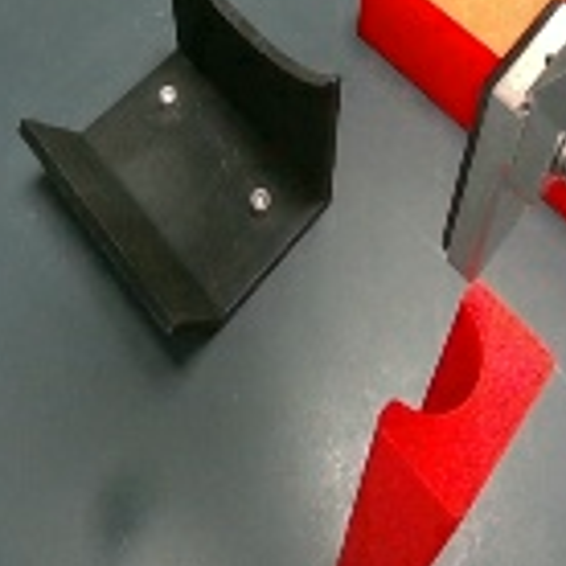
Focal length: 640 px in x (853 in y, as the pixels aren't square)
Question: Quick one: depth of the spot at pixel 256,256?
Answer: It's about 32.3 cm away.

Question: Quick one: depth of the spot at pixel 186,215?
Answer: It's about 33.1 cm away.

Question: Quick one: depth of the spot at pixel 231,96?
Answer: It's about 35.1 cm away.

